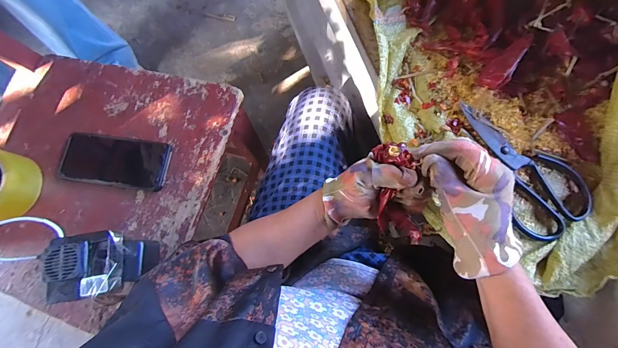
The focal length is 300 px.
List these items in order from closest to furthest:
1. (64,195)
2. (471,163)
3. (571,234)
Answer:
1. (471,163)
2. (571,234)
3. (64,195)

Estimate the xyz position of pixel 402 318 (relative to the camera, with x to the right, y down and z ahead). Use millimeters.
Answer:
(99, 152, 313)

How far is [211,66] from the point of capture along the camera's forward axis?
1113mm

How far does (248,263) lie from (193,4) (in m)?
1.31

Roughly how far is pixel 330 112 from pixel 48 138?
0.48 m

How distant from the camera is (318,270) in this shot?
0.40m

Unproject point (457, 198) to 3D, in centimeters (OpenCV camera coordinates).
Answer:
(12.9, 2.1, 25.9)

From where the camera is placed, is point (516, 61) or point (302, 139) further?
point (302, 139)

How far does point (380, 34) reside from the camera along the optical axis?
40.8 centimetres

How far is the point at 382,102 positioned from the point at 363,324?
11.23 inches

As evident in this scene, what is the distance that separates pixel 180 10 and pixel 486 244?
4.713 ft

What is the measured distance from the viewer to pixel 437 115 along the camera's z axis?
0.40 m

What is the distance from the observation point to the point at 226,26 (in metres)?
1.17

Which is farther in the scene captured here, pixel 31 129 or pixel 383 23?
pixel 31 129

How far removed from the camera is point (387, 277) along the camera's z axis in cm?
39.0

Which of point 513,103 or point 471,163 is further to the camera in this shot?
point 513,103

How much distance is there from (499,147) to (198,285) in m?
0.39

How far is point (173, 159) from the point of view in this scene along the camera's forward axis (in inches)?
18.99

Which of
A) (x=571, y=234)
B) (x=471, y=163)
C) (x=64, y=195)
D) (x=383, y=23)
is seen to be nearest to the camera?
(x=471, y=163)

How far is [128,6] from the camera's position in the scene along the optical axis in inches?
51.65

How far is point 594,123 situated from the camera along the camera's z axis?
381 mm

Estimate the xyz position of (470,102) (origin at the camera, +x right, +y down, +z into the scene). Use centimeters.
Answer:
(21.4, -9.6, 39.6)

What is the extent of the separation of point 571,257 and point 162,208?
0.55m
